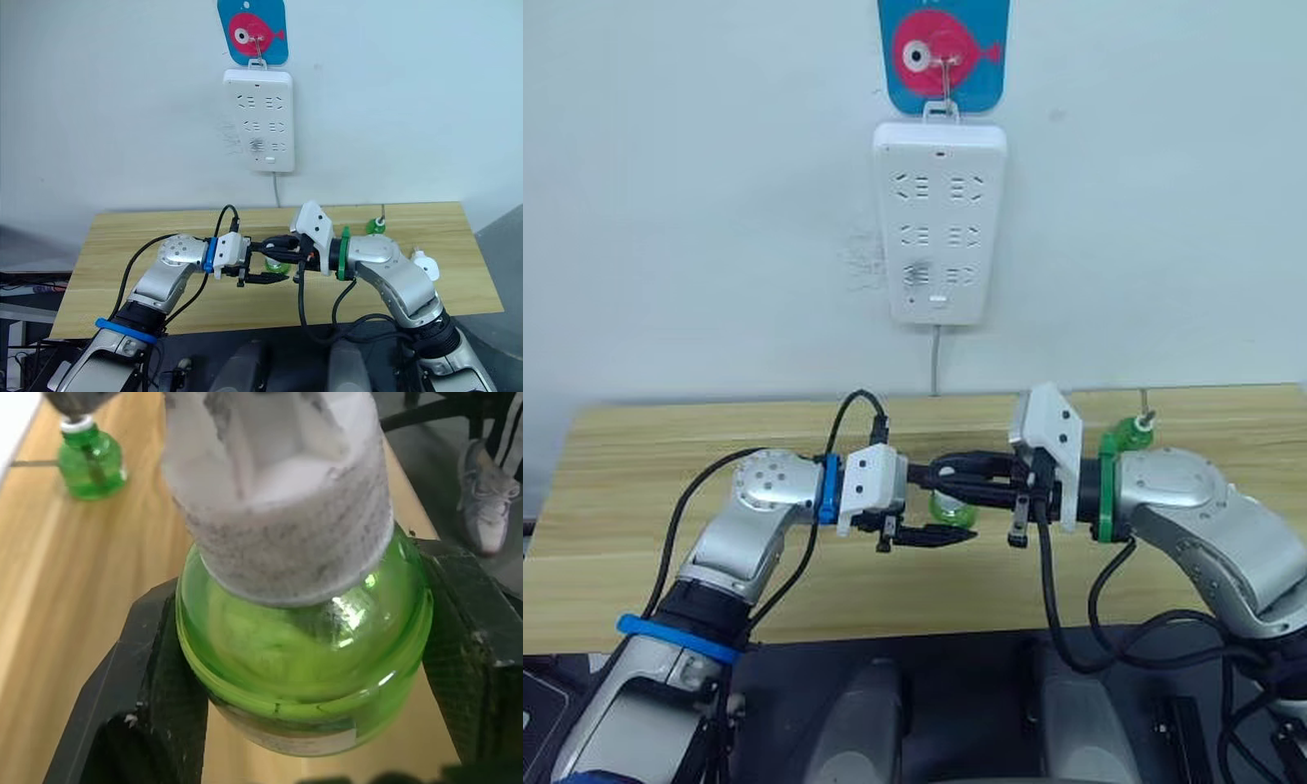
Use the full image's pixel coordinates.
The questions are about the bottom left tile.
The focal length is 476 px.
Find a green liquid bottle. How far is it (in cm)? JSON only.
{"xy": [300, 640], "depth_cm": 6.7}
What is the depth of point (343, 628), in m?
0.067
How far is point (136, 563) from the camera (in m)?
0.320
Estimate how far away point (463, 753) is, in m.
0.071
